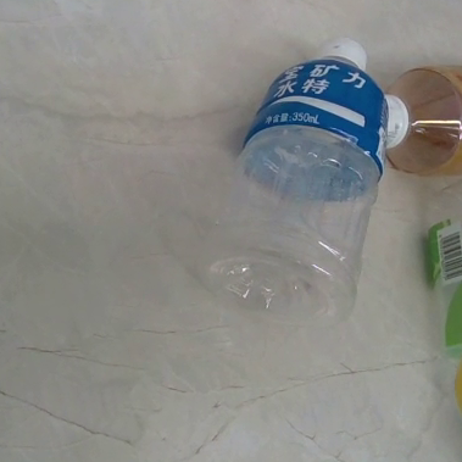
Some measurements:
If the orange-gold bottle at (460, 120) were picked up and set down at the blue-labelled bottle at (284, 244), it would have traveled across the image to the left.
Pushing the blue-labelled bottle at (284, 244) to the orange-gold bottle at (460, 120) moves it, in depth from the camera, farther
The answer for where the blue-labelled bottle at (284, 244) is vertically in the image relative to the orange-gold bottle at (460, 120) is down.
